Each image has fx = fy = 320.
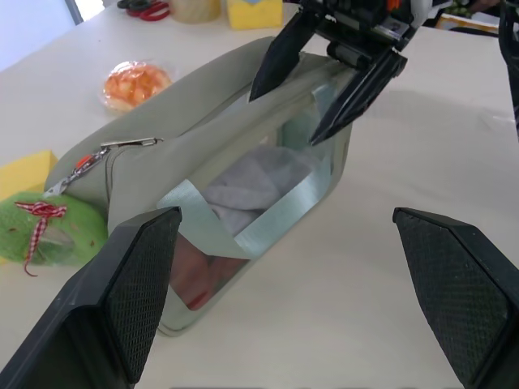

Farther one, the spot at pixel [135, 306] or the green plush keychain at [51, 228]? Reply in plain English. Depth comparison of the spot at pixel [135, 306] and the green plush keychain at [51, 228]: the farther is the green plush keychain at [51, 228].
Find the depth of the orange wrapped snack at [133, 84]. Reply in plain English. The orange wrapped snack at [133, 84] is at a depth of 16.7 inches.
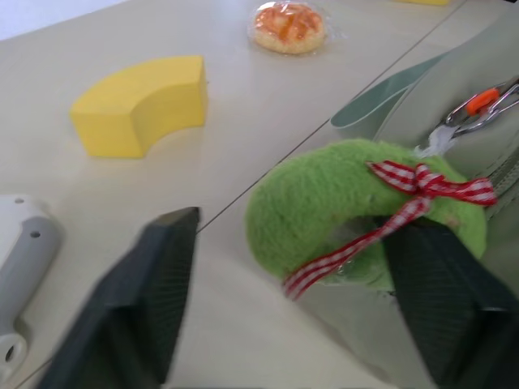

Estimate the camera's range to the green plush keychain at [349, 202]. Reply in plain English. The green plush keychain at [349, 202] lies at roughly 3.3 inches from the camera.
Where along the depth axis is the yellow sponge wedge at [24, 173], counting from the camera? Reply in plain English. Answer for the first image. The yellow sponge wedge at [24, 173] appears at a camera distance of 12.3 inches.
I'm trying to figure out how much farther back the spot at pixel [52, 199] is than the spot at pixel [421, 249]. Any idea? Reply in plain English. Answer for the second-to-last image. Behind the spot at pixel [421, 249], at a greater camera distance, sits the spot at pixel [52, 199], by 3.9 inches.
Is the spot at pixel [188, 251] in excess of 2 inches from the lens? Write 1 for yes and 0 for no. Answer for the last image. 1
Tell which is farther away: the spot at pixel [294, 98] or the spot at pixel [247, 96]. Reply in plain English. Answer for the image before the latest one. From the camera's viewpoint, the farther of the spot at pixel [294, 98] and the spot at pixel [247, 96] is the spot at pixel [247, 96].
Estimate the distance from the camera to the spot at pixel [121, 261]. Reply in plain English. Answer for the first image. Judging by eye, the spot at pixel [121, 261] is 2.6 inches from the camera.
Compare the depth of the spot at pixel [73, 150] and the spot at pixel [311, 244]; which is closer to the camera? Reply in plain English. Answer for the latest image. Of the spot at pixel [311, 244] and the spot at pixel [73, 150], the one nearer the lens is the spot at pixel [311, 244].
